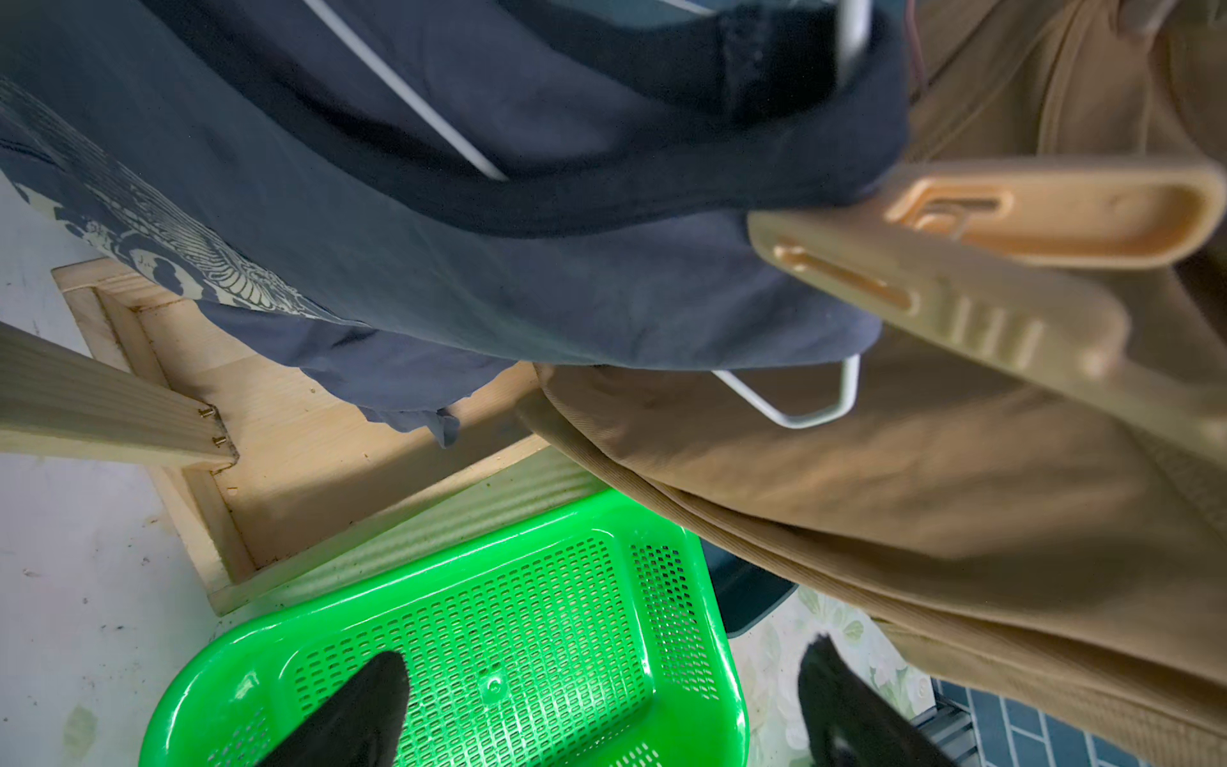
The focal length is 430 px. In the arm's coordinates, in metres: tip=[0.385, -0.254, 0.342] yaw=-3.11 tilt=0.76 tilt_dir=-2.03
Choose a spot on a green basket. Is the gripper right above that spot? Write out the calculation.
Green basket: pixel (556, 632)
Going straight down, the gripper lands at: (465, 548)
Error right in the picture ≈ 0.097 m
Error up in the picture ≈ -0.084 m
Picture right, in the arm's axes = (cos(yaw), sin(yaw)) = (cos(-3.11), sin(-3.11)) = (-1.000, -0.032)
Picture up, in the arm's axes = (-sin(yaw), cos(yaw)) = (0.032, -1.000)
Move = error right × picture right + error up × picture up = 0.097 × (-1.000, -0.032) + (-0.084) × (0.032, -1.000) = (-0.100, 0.081) m
Target = tip + move = (0.385, -0.254) + (-0.100, 0.081) = (0.285, -0.173) m
Length of the move = √((-0.100)² + 0.081²) = 0.129 m
Lined up (within 0.02 m)? 0.129 ≥ 0.02, so no
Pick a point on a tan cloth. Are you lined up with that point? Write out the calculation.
Tan cloth: pixel (978, 509)
Going straight down, the gripper lands at: (465, 548)
Error right in the picture ≈ 0.147 m
Error up in the picture ≈ 0.026 m
Picture right, in the arm's axes = (cos(yaw), sin(yaw)) = (cos(-3.11), sin(-3.11)) = (-1.000, -0.032)
Picture up, in the arm's axes = (-sin(yaw), cos(yaw)) = (0.032, -1.000)
Move = error right × picture right + error up × picture up = 0.147 × (-1.000, -0.032) + 0.026 × (0.032, -1.000) = (-0.146, -0.031) m
Target = tip + move = (0.385, -0.254) + (-0.146, -0.031) = (0.239, -0.285) m
Length of the move = √((-0.146)² + (-0.031)²) = 0.149 m
Lined up (within 0.02 m)? 0.149 ≥ 0.02, so no
